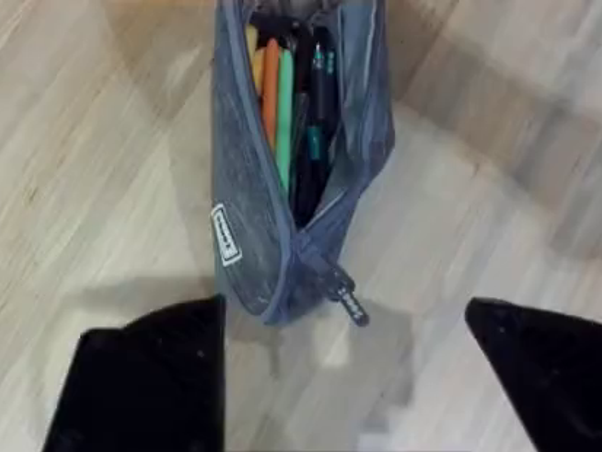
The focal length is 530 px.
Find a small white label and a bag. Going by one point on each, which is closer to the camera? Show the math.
Small white label: at (229, 254), depth ≈ 33.7 cm
Bag: at (279, 270), depth ≈ 29.9 cm
Depths: 29.9 < 33.7
Answer: bag
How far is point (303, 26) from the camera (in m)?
0.375
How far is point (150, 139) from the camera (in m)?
0.388
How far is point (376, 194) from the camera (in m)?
0.390
